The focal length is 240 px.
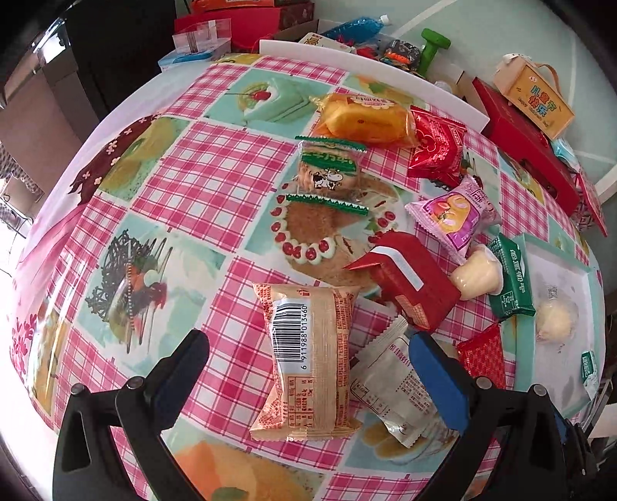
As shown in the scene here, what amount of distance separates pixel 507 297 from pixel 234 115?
0.328 meters

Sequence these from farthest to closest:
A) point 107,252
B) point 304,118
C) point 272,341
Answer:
point 304,118 → point 107,252 → point 272,341

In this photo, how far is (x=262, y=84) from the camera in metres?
0.231

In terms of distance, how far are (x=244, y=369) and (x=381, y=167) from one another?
0.214m

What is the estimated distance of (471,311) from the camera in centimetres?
17.3

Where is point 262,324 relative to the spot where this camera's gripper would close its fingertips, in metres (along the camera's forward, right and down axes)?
(0.023, -0.030, 0.005)

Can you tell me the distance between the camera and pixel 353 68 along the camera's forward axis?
0.272 metres

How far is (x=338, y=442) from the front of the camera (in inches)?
5.13

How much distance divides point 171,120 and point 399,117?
0.828 feet

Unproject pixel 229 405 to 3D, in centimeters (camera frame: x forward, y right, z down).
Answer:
(13.3, -5.2, 9.4)

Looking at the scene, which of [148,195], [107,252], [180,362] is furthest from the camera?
[148,195]

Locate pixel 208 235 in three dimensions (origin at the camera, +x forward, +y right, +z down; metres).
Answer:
(0.171, -0.077, -0.023)

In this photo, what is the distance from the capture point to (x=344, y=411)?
10.7cm

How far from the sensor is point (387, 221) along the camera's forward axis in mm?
191

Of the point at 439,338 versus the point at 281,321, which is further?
the point at 439,338

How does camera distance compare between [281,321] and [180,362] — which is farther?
[281,321]

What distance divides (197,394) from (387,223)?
19.9cm

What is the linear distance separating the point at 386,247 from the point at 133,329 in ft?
0.657

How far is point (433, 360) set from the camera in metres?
0.082

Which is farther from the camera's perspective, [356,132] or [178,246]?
[356,132]

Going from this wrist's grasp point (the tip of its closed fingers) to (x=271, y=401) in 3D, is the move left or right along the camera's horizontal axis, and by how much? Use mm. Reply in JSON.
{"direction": "left", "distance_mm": 21}

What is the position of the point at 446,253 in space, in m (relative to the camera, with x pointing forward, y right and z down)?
(0.190, 0.127, -0.011)

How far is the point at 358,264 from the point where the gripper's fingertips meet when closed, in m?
0.057

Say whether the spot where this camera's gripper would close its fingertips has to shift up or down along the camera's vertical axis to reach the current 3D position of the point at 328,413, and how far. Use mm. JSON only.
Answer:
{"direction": "down", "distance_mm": 41}

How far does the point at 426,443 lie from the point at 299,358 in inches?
5.46

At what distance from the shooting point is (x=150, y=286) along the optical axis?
0.154m

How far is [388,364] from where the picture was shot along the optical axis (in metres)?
0.135
